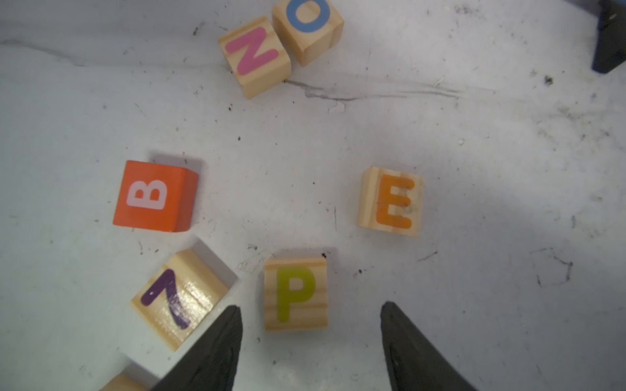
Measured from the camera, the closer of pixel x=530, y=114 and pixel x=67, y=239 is pixel x=67, y=239.
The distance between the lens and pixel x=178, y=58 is 13 cm.
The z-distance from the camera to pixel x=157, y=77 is 13 cm.
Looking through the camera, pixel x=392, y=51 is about 14 cm away.
